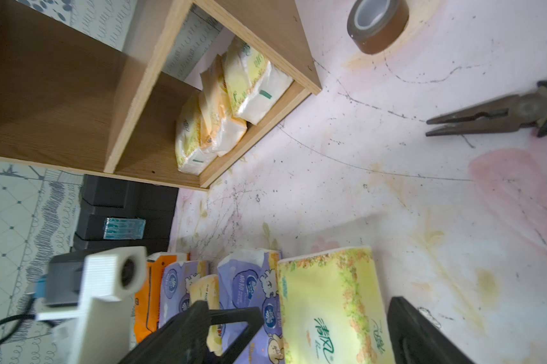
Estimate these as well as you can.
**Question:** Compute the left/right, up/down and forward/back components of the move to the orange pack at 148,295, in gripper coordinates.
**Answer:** 28.6 cm to the left, 26.8 cm down, 21.8 cm forward

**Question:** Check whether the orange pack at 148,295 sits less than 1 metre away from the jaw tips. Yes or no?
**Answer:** yes

